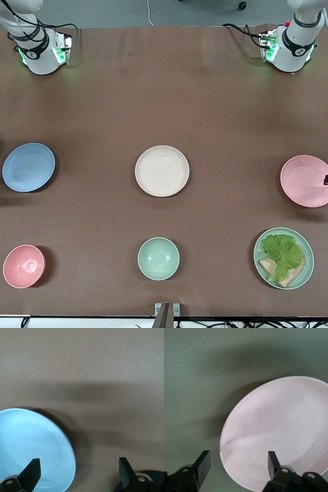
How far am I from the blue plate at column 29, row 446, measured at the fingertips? 165 millimeters
